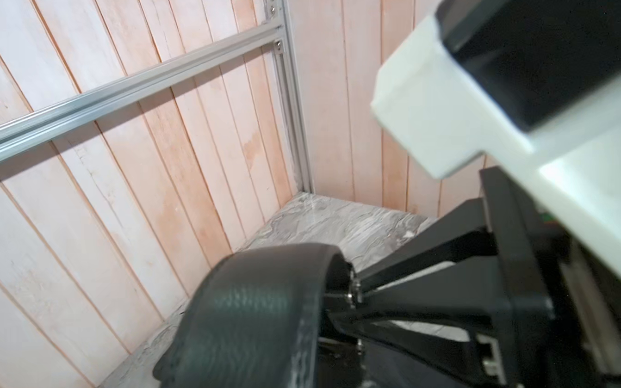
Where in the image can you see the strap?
(238, 351)

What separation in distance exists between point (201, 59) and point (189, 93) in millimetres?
58

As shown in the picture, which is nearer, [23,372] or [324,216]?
[23,372]

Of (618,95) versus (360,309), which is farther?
(360,309)

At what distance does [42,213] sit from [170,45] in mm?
307

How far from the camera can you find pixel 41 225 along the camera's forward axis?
36.1 centimetres

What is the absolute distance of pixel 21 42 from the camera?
33.8 cm

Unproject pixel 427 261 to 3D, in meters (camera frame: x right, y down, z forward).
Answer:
(0.049, 0.028, 0.142)

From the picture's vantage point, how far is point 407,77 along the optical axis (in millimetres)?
81

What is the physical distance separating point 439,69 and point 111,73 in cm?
48.9

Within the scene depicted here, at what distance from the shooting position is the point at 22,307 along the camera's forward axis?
34.4 centimetres

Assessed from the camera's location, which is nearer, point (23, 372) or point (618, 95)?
point (618, 95)

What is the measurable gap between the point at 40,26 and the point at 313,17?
0.460m

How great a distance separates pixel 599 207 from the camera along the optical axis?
3.03 inches

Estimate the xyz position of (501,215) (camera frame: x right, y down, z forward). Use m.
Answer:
(0.072, 0.009, 0.131)

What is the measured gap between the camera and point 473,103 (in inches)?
3.08

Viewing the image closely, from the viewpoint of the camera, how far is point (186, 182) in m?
0.544

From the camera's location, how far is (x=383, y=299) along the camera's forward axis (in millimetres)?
136
